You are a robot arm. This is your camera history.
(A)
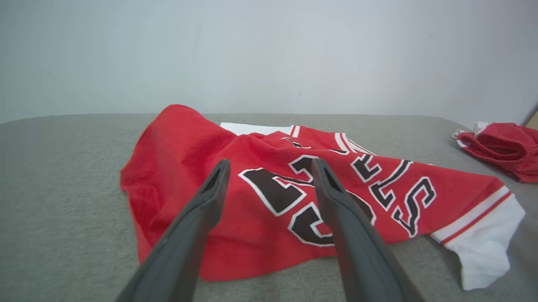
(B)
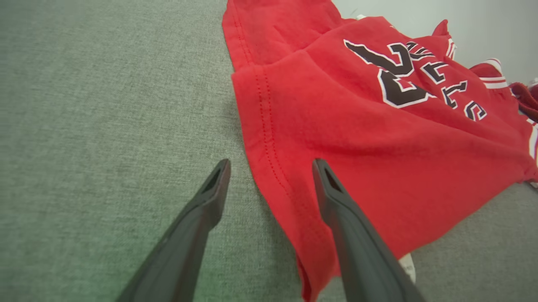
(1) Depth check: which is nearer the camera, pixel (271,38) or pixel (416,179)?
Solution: pixel (416,179)
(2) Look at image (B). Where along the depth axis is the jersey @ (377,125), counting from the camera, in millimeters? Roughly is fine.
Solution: 135
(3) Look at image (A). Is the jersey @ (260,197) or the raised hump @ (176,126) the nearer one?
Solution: jersey
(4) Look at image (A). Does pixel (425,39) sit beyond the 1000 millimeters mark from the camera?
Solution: no
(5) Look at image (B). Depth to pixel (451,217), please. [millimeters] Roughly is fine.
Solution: 132
